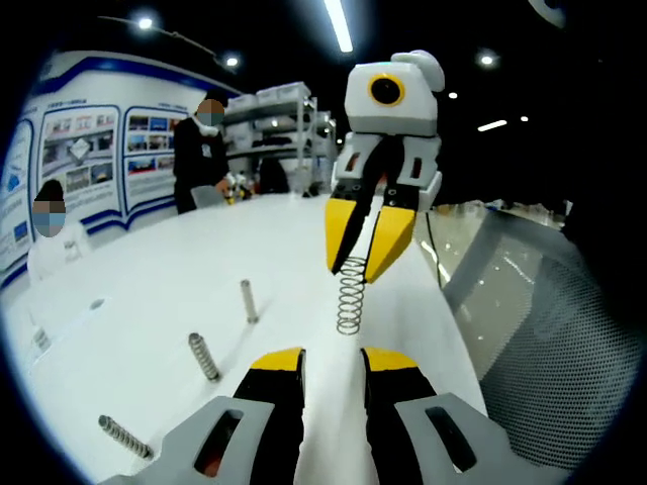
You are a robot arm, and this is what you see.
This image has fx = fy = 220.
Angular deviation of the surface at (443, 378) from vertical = 90 deg
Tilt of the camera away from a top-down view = 71 deg
